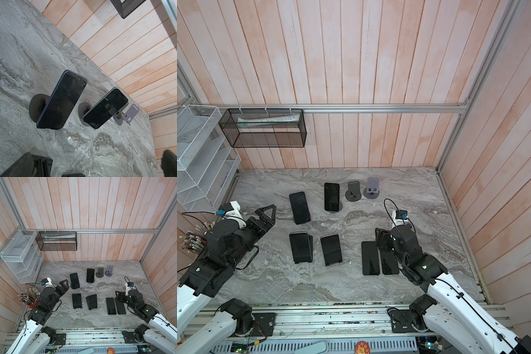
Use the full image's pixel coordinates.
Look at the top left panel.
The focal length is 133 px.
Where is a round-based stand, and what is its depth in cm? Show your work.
Position in the image: (36, 106)
Opposite edges: (30, 117), (42, 94)
Apparent span = √((42 − 30)² + (117 − 94)²) = 26 px
Physical span ≈ 6.7 cm
Depth = focal length × physical span ÷ apparent span = 133 × 6.7 ÷ 26 = 34.3 cm
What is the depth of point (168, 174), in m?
0.084
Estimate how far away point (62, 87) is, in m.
0.297
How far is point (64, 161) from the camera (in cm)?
35.0
